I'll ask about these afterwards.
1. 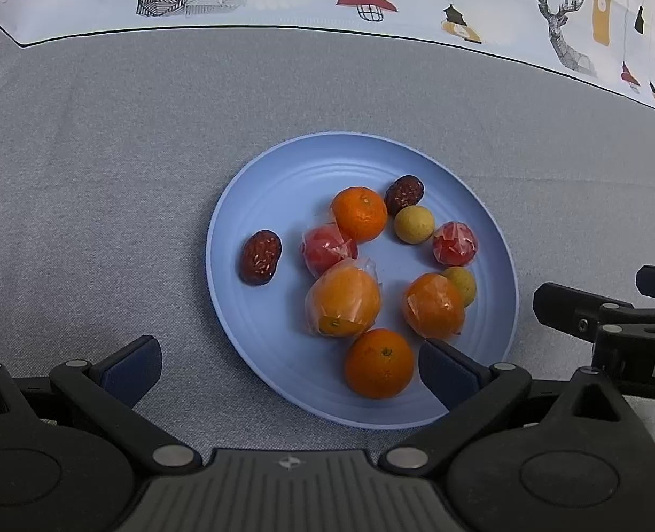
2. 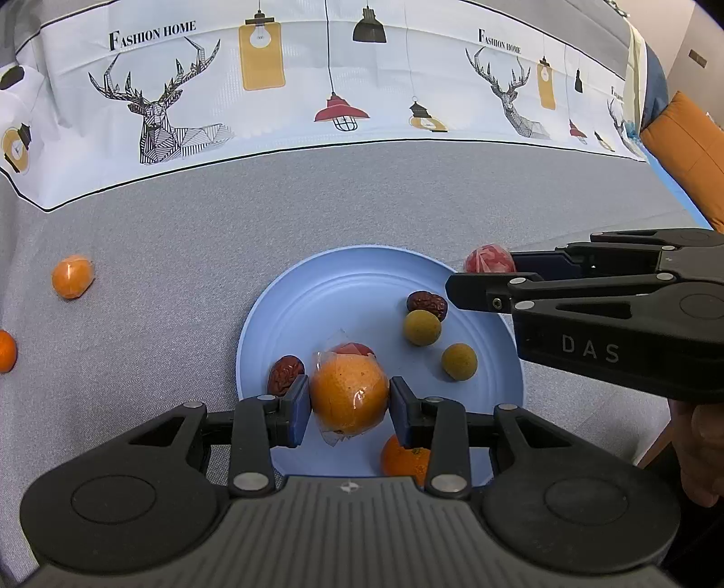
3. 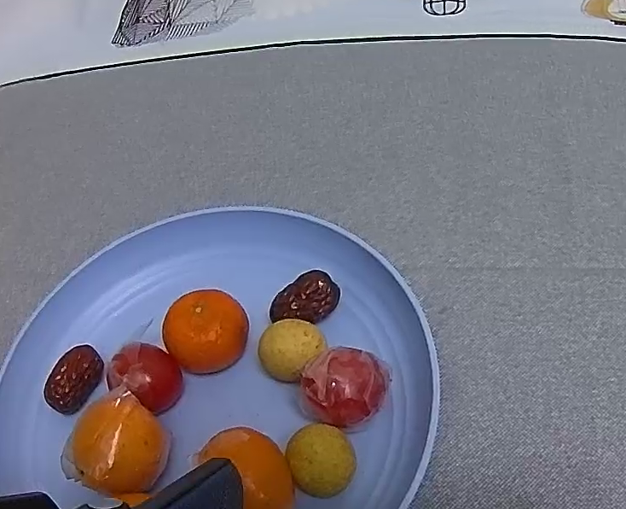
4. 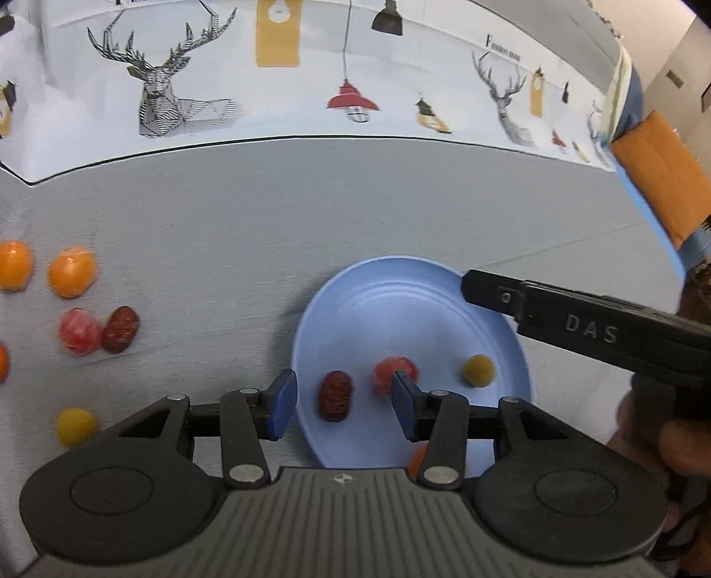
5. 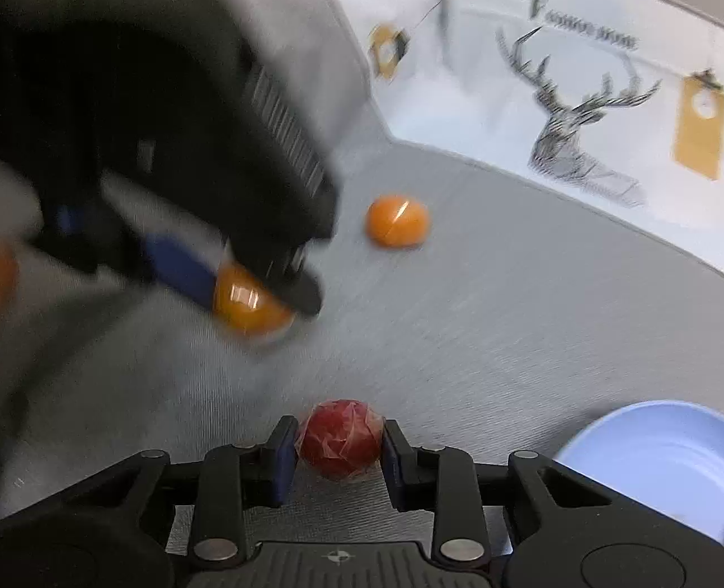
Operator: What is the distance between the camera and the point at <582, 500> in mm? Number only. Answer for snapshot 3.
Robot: 209
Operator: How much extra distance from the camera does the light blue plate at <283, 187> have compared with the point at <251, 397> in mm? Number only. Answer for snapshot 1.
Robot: 57
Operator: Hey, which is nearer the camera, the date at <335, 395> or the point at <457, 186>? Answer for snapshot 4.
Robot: date at <335, 395>
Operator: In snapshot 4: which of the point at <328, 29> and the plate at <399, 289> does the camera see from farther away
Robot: point at <328, 29>
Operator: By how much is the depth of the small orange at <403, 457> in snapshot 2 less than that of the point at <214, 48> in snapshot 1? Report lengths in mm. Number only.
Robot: 151
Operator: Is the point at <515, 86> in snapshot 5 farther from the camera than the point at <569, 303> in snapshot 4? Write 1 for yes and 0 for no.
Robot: 1
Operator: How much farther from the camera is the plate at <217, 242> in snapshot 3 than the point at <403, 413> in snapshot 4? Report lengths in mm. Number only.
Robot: 203
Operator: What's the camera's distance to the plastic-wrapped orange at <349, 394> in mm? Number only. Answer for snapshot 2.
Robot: 130
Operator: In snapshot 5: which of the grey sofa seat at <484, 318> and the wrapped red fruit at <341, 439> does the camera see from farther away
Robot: grey sofa seat
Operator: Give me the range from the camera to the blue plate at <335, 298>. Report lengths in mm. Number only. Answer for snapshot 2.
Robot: 256
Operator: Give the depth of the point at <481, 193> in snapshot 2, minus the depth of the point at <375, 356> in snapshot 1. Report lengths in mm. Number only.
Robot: 182
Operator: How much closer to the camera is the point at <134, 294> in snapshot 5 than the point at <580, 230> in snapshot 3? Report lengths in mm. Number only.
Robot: 56
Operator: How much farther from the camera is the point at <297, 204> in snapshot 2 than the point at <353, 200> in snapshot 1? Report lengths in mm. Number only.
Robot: 78
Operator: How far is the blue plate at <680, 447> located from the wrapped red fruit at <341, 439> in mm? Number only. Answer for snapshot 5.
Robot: 184
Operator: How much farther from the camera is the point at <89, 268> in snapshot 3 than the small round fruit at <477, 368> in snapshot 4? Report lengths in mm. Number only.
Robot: 61
